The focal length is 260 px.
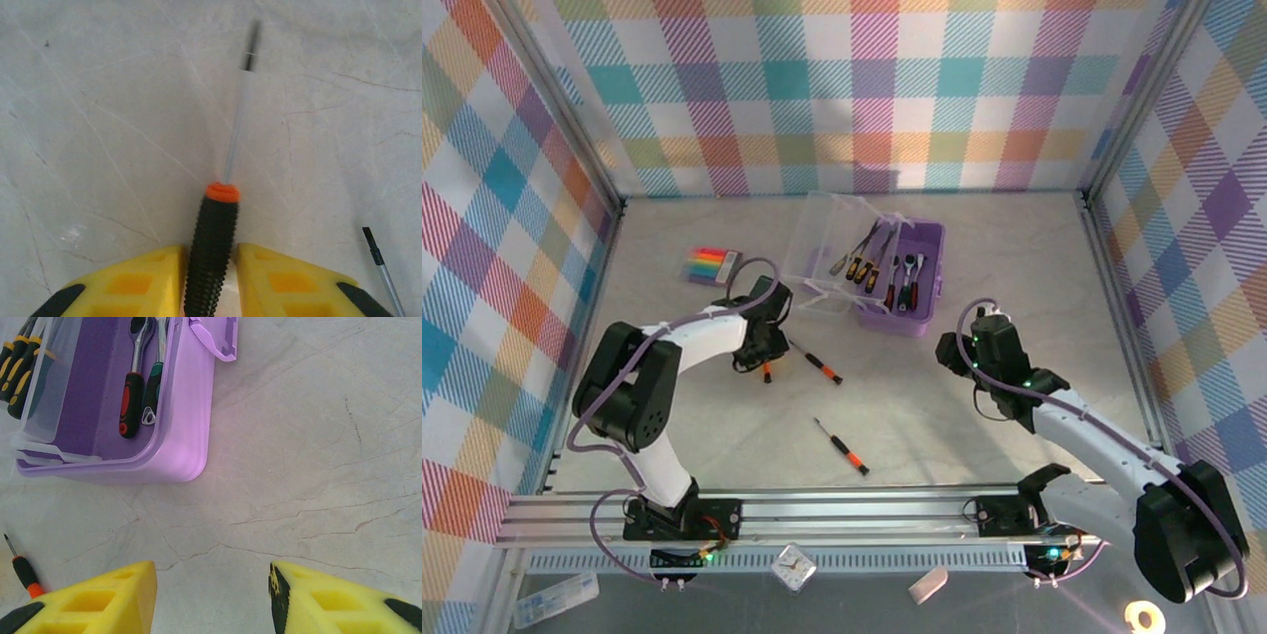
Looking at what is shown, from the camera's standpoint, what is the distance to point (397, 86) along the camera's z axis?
3.41 inches

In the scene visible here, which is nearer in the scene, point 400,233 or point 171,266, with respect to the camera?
point 171,266

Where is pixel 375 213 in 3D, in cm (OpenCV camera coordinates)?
(6.1, 2.0, 9.4)

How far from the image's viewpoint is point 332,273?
6.8 centimetres

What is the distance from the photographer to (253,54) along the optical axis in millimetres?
82

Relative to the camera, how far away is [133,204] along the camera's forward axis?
8.7cm

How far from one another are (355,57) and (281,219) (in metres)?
0.060

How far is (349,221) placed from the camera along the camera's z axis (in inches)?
3.69

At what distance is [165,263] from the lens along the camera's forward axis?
0.073 m

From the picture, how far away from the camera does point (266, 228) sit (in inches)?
3.62

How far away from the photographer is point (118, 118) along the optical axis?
82 millimetres

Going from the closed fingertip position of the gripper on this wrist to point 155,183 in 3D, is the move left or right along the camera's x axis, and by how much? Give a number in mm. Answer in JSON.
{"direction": "left", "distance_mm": 18}

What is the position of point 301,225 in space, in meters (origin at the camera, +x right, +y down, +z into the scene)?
(0.034, 0.024, 0.093)

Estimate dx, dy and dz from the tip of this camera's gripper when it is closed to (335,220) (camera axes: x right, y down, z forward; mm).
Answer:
(46, -13, 1)

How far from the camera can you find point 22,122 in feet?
0.265

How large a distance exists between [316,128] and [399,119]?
30mm

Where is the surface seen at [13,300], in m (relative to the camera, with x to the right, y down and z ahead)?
(-0.068, 0.049, 0.090)

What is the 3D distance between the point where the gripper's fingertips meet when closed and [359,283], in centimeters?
5.9

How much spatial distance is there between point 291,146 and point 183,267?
0.055m
